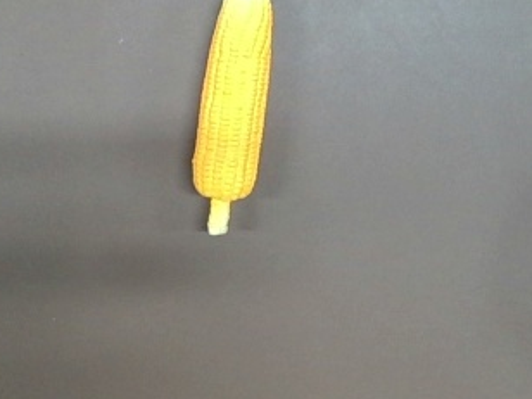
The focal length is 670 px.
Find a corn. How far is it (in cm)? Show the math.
Location: (240, 56)
Opposite edges: (202, 89), (267, 98)
Apparent size = sqrt((267 - 202)^2 + (98 - 89)^2) = 66 px
Real size: about 4.8 cm
Depth = focal length * real size / apparent size = 670 * 4.8 / 66 = 48.7 cm
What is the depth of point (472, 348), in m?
0.561
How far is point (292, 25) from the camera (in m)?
0.513
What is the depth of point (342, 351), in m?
0.567
